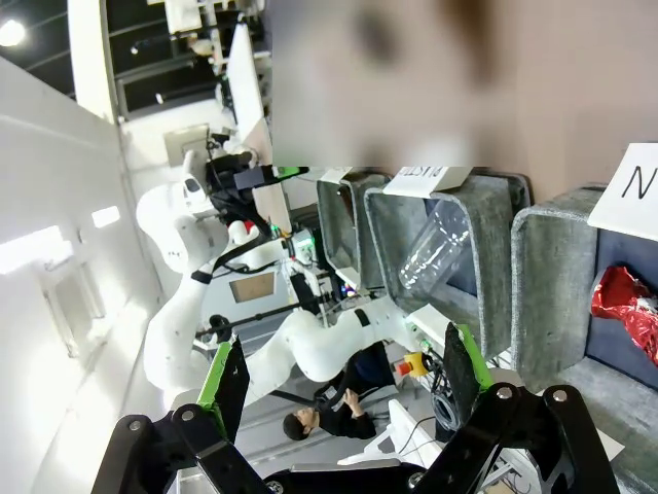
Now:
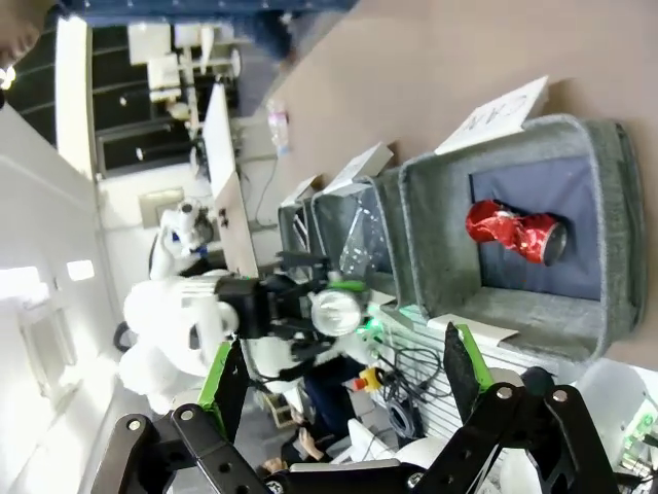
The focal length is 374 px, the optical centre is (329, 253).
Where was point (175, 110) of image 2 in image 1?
[197, 46]
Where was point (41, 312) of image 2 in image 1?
[64, 270]
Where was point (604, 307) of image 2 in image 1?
out of view
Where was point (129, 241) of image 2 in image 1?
[155, 180]
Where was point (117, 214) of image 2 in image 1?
[142, 154]
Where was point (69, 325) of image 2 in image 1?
[95, 277]
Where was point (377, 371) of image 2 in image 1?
[425, 357]
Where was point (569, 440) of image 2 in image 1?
on the gripper
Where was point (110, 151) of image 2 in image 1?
[131, 92]
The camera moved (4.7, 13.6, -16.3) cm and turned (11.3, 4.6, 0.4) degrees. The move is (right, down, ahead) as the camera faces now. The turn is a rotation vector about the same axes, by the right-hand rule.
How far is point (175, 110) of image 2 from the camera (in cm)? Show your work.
In image 1: (197, 46)
Lens distortion: too large to triangulate
Depth by eye ~ 455.0 cm
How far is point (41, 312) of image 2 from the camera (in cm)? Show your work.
In image 1: (64, 270)
Lens distortion: too large to triangulate
Depth by eye ~ 234.6 cm
